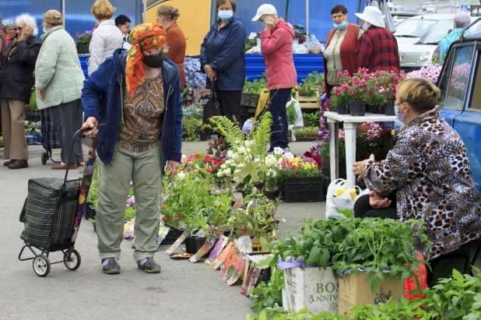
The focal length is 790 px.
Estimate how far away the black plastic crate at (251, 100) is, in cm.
1336.7
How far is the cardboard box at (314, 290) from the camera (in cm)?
447.7
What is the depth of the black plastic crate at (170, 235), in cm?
695.3
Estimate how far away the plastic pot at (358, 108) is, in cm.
785.2
